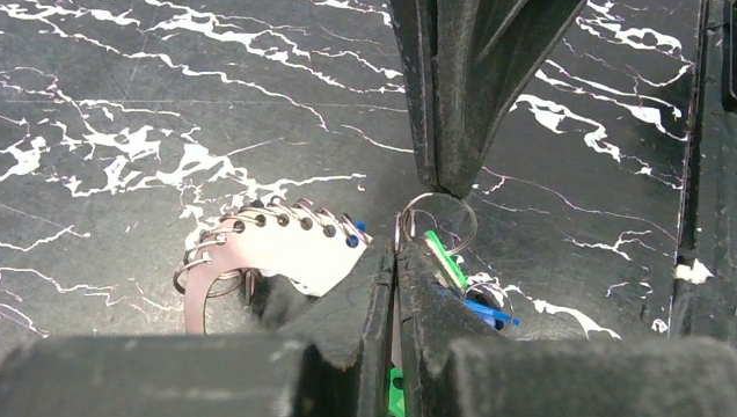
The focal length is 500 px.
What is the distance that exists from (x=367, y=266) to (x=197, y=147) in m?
0.181

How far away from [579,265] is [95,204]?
232 mm

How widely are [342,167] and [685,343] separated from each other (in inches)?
9.20

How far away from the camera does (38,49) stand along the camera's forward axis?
1.017 ft

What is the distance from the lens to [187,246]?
23.5 centimetres

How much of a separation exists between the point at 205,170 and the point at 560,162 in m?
0.186

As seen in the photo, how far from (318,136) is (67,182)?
0.124 m

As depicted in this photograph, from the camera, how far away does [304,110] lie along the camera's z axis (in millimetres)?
283

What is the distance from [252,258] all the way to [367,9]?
23.1cm

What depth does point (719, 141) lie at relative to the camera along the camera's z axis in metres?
0.277

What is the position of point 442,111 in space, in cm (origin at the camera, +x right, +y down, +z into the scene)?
(2.0, -2.6, 13.2)

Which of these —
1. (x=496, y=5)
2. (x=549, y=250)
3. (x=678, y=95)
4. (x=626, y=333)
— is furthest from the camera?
(x=678, y=95)

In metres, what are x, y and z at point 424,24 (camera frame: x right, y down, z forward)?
(0.015, -0.047, 0.127)

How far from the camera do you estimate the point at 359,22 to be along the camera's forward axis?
1.081 ft

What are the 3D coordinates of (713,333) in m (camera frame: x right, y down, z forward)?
(0.155, 0.056, 0.214)

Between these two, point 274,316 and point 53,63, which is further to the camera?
point 53,63

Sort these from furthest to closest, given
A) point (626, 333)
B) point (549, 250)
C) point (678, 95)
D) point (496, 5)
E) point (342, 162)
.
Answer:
point (678, 95), point (342, 162), point (549, 250), point (626, 333), point (496, 5)

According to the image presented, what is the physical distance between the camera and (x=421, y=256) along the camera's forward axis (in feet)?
0.406

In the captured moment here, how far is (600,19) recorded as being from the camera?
0.337m

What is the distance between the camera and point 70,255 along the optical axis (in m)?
0.232

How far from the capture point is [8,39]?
31.4cm

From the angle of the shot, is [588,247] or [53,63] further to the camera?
[53,63]

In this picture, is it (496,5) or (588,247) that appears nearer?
(496,5)
